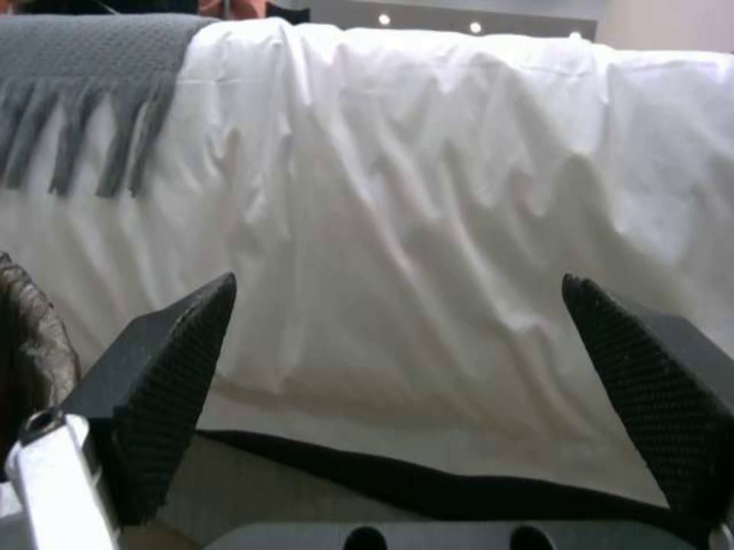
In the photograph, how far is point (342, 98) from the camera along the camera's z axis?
12.99 inches

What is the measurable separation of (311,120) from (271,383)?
0.618ft

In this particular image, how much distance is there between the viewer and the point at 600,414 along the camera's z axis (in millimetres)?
302

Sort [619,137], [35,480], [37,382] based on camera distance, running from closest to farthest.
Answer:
[35,480], [37,382], [619,137]

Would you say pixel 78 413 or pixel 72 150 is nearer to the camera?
pixel 78 413

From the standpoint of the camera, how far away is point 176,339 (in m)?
0.087

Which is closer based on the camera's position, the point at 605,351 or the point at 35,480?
the point at 35,480

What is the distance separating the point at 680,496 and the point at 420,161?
259 millimetres

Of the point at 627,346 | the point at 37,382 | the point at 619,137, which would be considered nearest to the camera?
the point at 627,346

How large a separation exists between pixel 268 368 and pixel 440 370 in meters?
0.160

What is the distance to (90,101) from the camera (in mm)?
381

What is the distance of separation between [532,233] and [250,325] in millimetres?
256

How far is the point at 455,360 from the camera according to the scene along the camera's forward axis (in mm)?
320

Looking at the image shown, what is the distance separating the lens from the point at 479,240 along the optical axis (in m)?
0.305

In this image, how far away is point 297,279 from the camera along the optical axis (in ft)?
1.100

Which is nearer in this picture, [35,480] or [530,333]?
[35,480]

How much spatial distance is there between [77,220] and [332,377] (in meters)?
0.289

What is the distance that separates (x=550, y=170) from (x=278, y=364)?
0.267 meters

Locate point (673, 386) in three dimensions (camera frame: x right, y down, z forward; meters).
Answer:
(0.065, 0.018, 0.079)

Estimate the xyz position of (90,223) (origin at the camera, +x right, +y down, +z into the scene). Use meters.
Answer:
(-0.282, -0.039, 0.374)

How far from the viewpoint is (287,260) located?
33.6cm

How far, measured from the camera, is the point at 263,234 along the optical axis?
340 millimetres

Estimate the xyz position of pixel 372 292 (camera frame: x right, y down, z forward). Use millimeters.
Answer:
(3, 12, 322)
